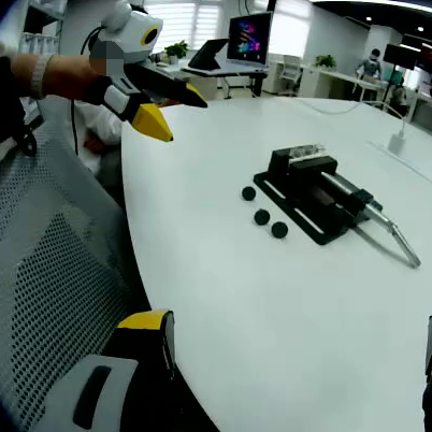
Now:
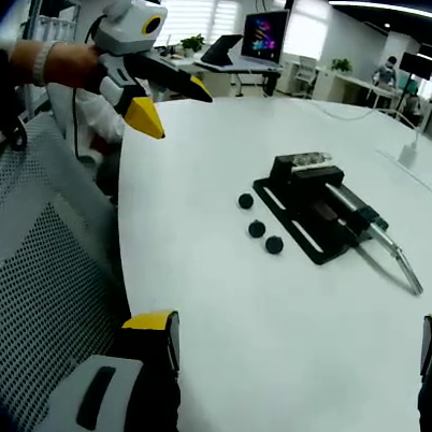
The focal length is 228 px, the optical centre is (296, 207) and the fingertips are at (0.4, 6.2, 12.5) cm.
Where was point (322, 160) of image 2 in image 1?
[316, 151]
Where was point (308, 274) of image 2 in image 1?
[312, 255]
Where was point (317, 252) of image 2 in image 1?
[319, 233]
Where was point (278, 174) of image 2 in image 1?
[276, 167]
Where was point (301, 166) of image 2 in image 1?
[297, 157]
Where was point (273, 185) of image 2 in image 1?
[272, 178]
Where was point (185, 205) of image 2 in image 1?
[190, 202]
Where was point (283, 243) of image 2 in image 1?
[288, 227]
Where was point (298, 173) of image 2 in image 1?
[295, 164]
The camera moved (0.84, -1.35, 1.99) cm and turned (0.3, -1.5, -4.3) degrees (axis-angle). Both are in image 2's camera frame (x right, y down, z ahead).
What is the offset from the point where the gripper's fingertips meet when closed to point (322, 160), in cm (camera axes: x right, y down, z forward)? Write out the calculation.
Same point in image 1: (316, 151)
Lens distortion: small
With the camera's turn undone = (316, 151) rotated by (-0.3, 1.5, 4.3) degrees = (326, 154)
Disparity in y = 154 - 160 = -6 px, too small to triangulate
Estimated depth ≈ 31.0 cm
Right of the camera ≈ 3.7 cm
Down from the camera ≈ -6.4 cm
From the fingertips = (right, down, depth) - fingertips = (3.7, -6.4, 31.0) - (0.4, 6.2, 12.5) = (3.3, -12.6, 18.5) cm
Is that point where the fingertips would close? no
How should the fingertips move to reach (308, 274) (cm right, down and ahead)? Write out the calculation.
Same point in image 1: (312, 255)
Lens distortion: too large to triangulate
Estimated depth ≈ 22.0 cm
Right of the camera ≈ 1.3 cm
Down from the camera ≈ 6.7 cm
From the fingertips = (right, down, depth) - fingertips = (1.3, 6.7, 22.0) - (0.4, 6.2, 12.5) = (0.9, 0.5, 9.5) cm
Is that point where the fingertips would close? no
